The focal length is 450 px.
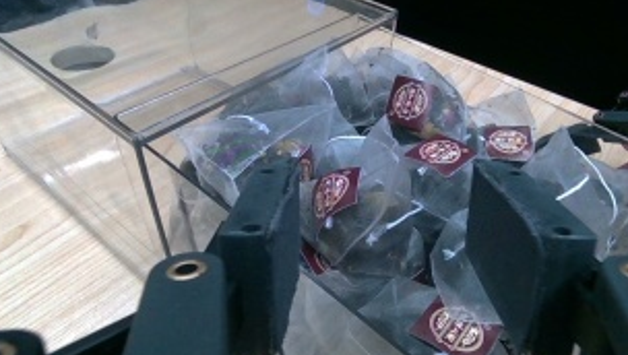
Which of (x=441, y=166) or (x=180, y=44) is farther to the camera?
(x=180, y=44)

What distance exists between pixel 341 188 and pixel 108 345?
0.077 m

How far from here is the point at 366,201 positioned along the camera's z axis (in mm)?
129

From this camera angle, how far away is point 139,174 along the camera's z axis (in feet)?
0.512

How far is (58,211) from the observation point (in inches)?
10.59

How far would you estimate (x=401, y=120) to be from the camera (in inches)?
7.58

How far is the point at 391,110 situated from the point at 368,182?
0.074 m

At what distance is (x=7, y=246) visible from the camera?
24.8 centimetres

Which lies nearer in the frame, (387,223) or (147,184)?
(387,223)

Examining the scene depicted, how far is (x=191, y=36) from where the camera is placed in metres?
0.362

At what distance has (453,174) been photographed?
0.524 ft

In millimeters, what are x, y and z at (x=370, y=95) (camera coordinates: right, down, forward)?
(27, -38, 206)

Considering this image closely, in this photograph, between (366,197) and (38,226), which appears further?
(38,226)

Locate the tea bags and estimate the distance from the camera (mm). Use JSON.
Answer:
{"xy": [358, 190], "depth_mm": 130}

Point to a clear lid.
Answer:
(141,15)

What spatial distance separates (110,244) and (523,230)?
0.217 meters

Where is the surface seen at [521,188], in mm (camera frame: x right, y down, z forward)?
(42, 2, 87)

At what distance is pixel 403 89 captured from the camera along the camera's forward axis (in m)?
0.194
